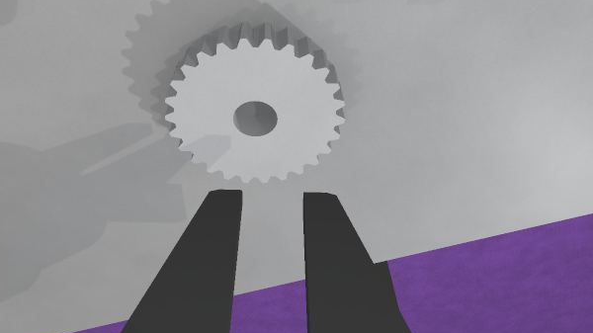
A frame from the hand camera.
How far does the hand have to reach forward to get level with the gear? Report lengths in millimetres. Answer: 41 mm
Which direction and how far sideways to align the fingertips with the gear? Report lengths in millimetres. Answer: 4 mm to the left
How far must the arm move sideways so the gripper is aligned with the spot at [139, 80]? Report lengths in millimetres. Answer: 46 mm to the left
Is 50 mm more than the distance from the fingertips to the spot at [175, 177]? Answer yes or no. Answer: no
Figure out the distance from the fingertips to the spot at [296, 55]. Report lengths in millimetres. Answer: 45 mm
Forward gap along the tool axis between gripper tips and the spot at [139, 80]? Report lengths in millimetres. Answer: 52 mm
